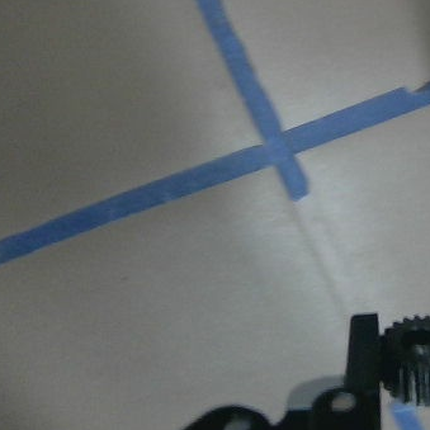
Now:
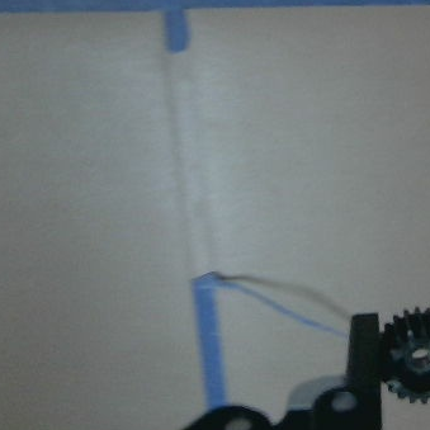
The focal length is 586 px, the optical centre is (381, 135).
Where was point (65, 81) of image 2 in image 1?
[206, 259]
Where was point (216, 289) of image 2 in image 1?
[413, 410]
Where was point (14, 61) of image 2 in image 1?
[154, 255]
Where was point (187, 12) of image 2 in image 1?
[297, 156]
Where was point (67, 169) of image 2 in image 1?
[236, 337]
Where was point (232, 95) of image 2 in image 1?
[368, 221]
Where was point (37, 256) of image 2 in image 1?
hidden
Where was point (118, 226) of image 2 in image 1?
[301, 375]
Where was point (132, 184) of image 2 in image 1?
[301, 333]
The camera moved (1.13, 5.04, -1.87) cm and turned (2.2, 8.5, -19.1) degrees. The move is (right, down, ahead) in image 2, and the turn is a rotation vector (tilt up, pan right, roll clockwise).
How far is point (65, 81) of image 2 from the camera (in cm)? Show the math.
Same point in image 1: (206, 259)
Lens distortion: small
Corrected for the turn = (206, 259) rotated by (-2.2, -8.5, 19.1) degrees = (68, 207)
Parallax in y = 207 − 81 = 126 px
Pixels from centre = 207 − 135 = 72 px
Depth = (focal length × move down − pixels from centre × move ahead) / parallax = (586 × 5.04 − 72 × (-1.87)) / 126 = (2953.44 − (-134.64)) / 126 = 3088.08 / 126 = 24.5 cm
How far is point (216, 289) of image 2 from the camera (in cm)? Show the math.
Same point in image 1: (413, 410)
Lens distortion: small
Corrected for the turn = (413, 410) rotated by (-2.2, -8.5, 19.1) degrees = (228, 422)
Parallax in y = 422 − 289 = 133 px
Pixels from centre = 422 − 135 = 287 px
Depth = (focal length × move down − pixels from centre × move ahead) / parallax = (586 × 5.04 − 287 × (-1.87)) / 133 = (2953.44 − (-536.69)) / 133 = 3490.13 / 133 = 26.2 cm
